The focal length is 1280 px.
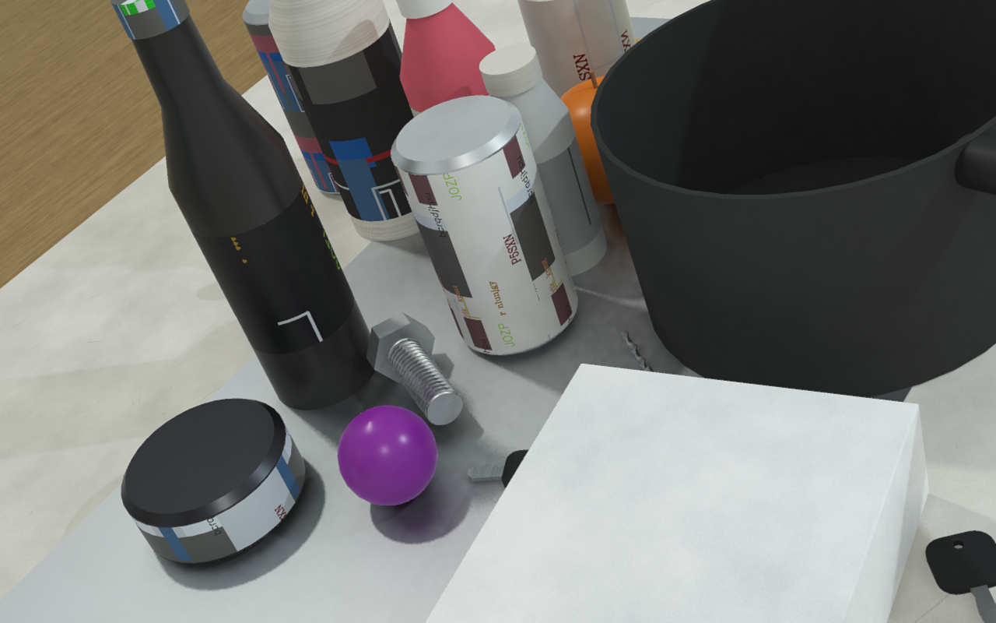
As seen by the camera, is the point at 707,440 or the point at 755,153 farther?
the point at 755,153

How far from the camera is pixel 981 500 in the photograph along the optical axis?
0.51 metres

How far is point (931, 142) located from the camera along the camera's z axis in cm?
68.1

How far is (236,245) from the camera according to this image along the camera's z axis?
2.021ft

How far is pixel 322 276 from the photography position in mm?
645

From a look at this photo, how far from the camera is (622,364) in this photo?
63.8 centimetres

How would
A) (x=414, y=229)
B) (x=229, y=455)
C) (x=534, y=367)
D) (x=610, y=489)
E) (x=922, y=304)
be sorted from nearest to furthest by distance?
(x=610, y=489) → (x=922, y=304) → (x=229, y=455) → (x=534, y=367) → (x=414, y=229)

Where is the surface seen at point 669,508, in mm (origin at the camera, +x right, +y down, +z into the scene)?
(65, 75, 487)

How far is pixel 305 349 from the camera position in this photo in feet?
2.15

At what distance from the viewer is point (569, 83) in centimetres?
77.8

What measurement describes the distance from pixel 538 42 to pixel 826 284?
0.30m

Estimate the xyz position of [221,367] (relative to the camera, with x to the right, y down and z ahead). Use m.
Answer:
(-0.159, 0.032, 0.737)

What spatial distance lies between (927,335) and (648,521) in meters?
0.16

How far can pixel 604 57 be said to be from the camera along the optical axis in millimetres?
767

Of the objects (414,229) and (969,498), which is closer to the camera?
(969,498)

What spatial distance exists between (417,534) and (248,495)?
0.08 meters

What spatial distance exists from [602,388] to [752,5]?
0.24 meters

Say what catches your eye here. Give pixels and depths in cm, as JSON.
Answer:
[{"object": "bottle", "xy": [250, 216], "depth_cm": 60.8}, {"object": "key", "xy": [966, 568], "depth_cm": 48.7}]
